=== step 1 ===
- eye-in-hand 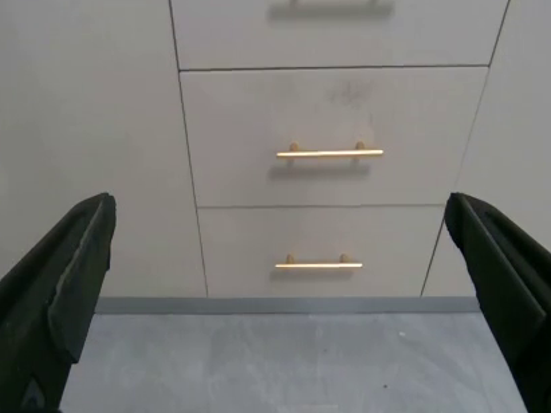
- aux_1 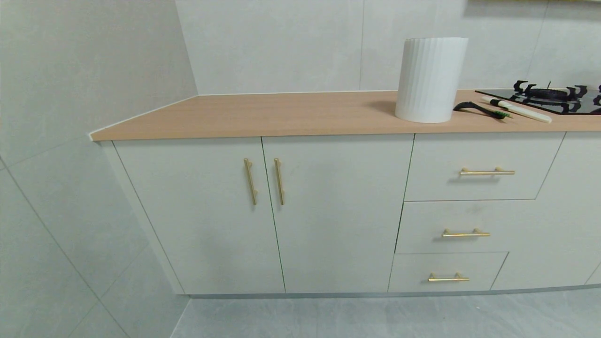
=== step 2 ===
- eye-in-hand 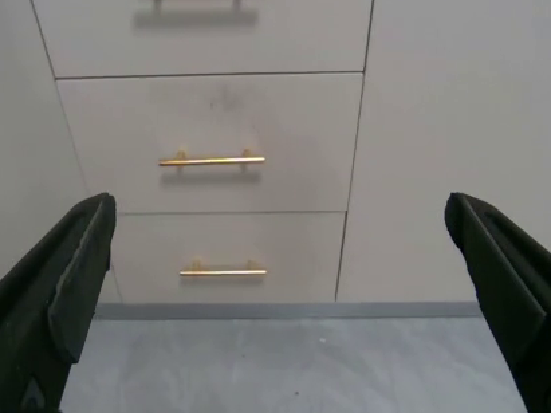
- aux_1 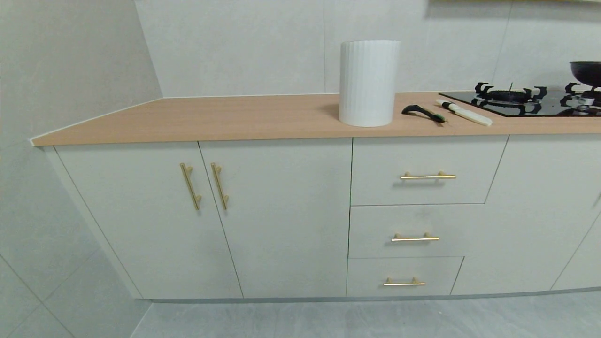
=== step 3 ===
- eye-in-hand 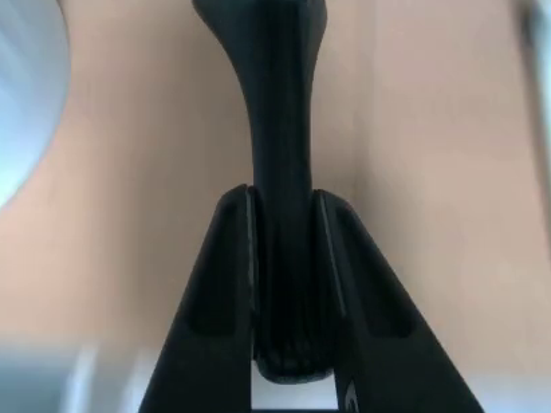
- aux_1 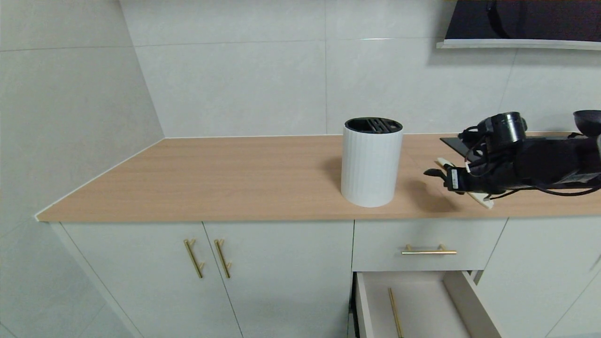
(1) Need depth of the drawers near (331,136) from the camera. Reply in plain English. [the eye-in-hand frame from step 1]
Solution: In camera coordinates, the drawers near (331,136) have a depth of 65.9 centimetres.
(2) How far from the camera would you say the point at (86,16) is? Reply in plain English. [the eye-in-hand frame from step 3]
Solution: The point at (86,16) sits 20.5 centimetres from the camera.
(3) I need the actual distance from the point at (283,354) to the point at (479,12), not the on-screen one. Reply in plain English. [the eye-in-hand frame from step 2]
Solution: Straight-line distance, the point at (283,354) to the point at (479,12): 62.8 centimetres.
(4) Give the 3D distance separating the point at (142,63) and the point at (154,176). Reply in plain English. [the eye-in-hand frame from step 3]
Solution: A straight line from the point at (142,63) to the point at (154,176) would be 5.6 centimetres long.
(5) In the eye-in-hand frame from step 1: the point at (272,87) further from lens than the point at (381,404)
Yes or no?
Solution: No
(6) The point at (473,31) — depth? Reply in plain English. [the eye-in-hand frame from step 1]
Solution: The camera is separated from the point at (473,31) by 57.5 centimetres.
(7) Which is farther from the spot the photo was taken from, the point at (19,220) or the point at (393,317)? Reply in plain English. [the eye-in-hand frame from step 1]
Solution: Of the two, the point at (19,220) and the point at (393,317), the farther is the point at (393,317).
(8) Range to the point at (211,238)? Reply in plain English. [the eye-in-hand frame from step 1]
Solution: From the look of it, the point at (211,238) is 78.0 centimetres from the camera.
